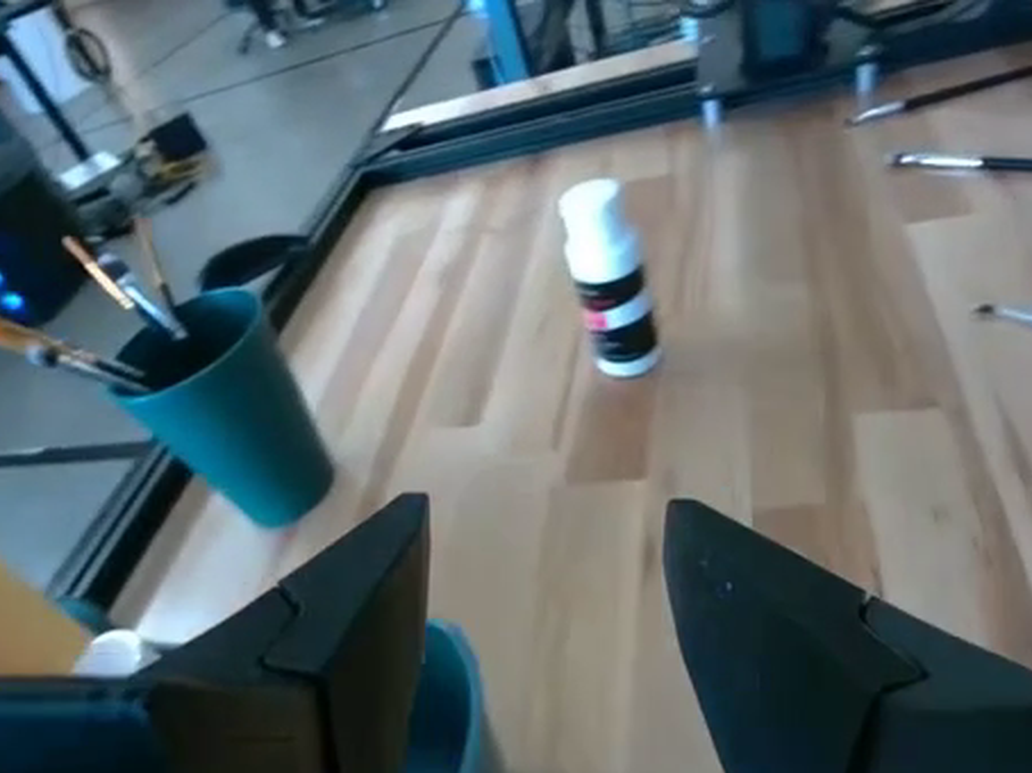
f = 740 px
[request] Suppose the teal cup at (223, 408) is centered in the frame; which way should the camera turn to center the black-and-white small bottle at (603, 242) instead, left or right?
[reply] right
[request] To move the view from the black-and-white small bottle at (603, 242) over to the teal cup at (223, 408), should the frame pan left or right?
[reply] left
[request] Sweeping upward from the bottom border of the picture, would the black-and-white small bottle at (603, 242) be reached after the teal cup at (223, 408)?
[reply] yes
